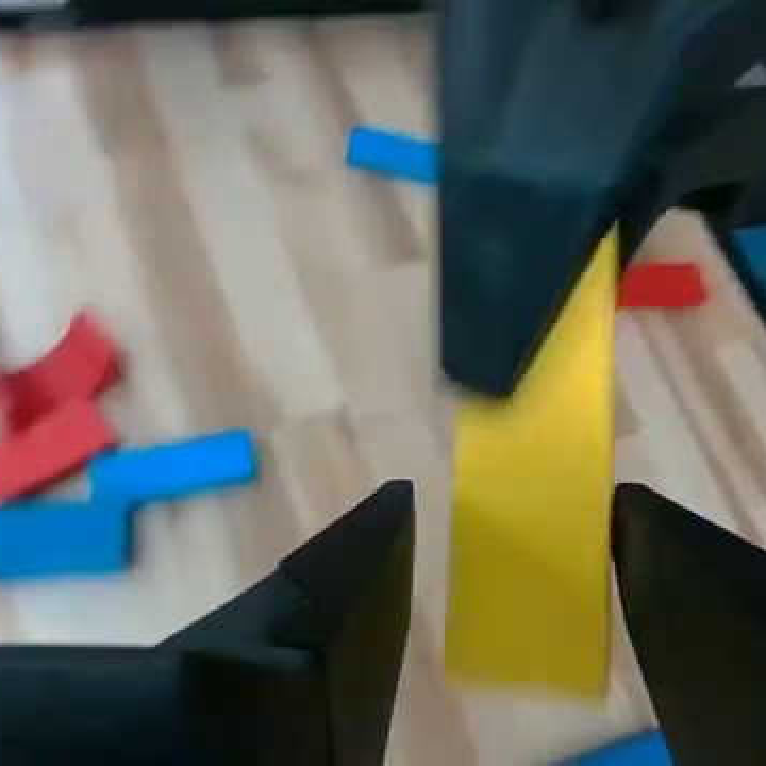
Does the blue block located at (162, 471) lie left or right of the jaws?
left

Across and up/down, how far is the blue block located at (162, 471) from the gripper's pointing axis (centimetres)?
In the gripper's frame, pointing the fingers straight at the blue block located at (162, 471) calls for a shift of 14.9 centimetres left and 9.3 centimetres down.

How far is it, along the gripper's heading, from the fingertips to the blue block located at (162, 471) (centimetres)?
About 19.8 centimetres.

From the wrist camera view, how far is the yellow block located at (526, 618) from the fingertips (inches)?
The fingertips are 0.6 inches from the yellow block located at (526, 618).

